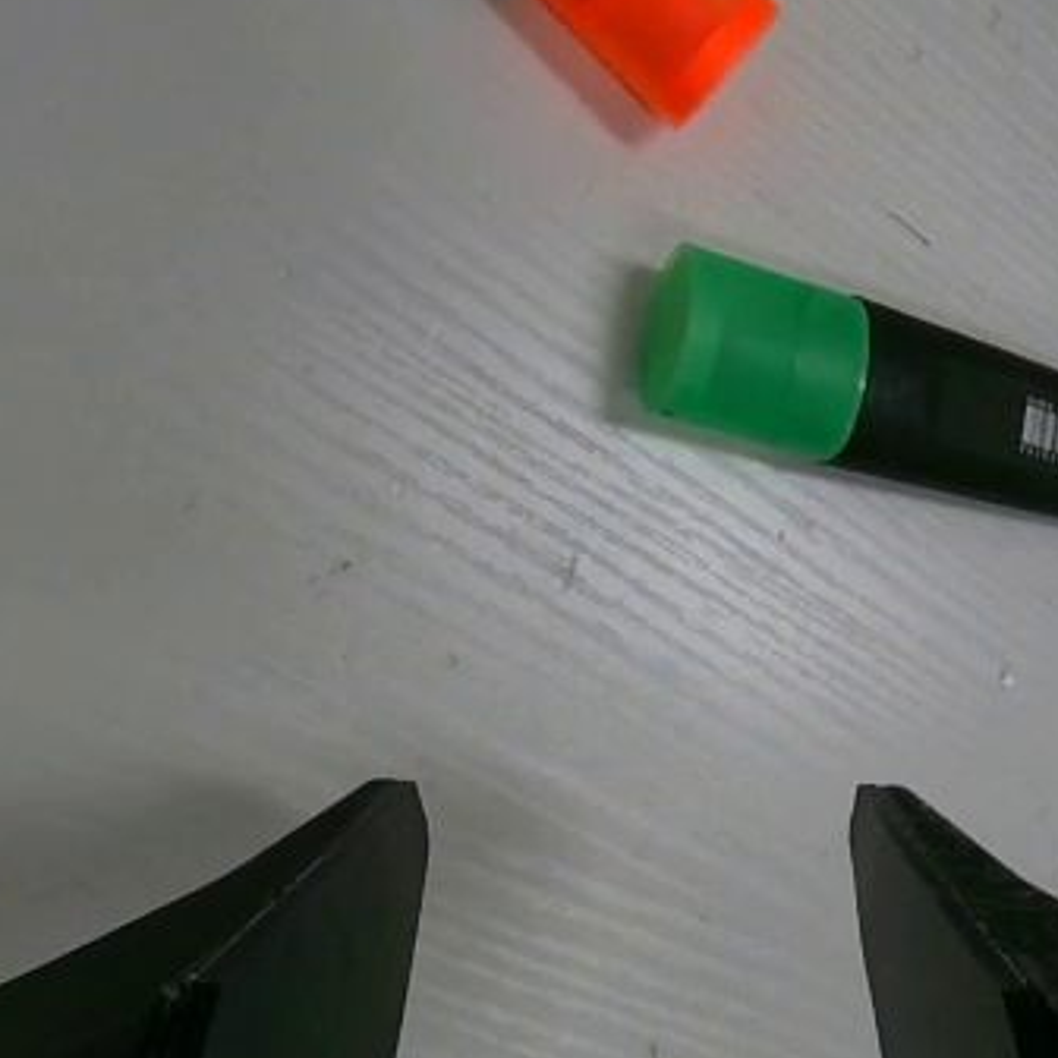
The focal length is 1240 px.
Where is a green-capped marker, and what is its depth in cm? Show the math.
Location: (769, 357)
Opposite edges: (883, 475), (931, 325)
Apparent span = sqrt((931 - 883)**2 + (475 - 325)**2) = 157 px
Physical span ~ 2.5 cm
Distance = focal length * physical span / apparent span = 1240 * 2.5 / 157 = 19.7 cm
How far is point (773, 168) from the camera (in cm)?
20.2
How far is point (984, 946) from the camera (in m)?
0.092
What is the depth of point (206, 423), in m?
0.166
